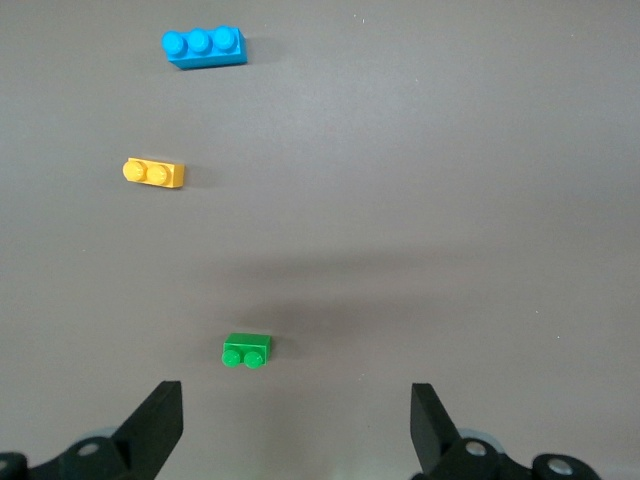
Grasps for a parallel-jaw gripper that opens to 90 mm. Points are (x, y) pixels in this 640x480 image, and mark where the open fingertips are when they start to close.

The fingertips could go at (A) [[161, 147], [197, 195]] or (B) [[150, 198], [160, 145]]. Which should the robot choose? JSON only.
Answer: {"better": "B", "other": "slips"}

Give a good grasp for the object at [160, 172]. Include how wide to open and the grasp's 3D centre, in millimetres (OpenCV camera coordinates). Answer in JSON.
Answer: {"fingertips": [[155, 191], [158, 154]], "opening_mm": 51, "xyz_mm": [-227, -97, 527]}

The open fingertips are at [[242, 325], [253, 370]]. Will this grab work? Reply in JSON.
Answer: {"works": true}

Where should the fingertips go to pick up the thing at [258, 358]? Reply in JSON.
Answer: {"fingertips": [[248, 326], [248, 369]]}

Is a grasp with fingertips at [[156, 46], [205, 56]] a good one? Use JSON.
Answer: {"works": false, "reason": "finger_hits_object"}

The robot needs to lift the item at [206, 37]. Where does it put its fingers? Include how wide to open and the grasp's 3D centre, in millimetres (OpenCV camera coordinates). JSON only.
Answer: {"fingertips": [[204, 26], [209, 70]], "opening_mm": 52, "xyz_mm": [-149, -252, 495]}

